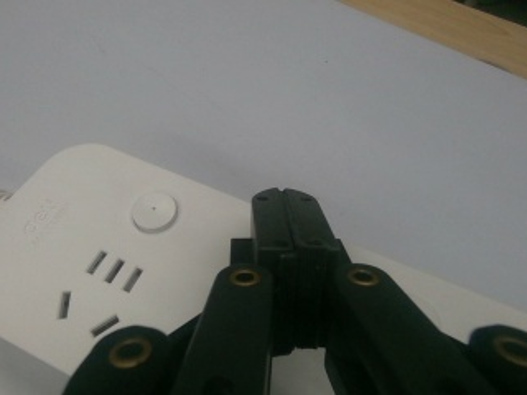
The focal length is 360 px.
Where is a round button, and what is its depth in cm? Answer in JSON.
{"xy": [155, 213], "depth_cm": 11.3}
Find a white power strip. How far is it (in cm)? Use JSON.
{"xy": [60, 247], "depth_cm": 10.7}
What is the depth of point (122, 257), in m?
0.11
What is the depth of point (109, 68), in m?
0.20
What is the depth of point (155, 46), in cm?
21.1
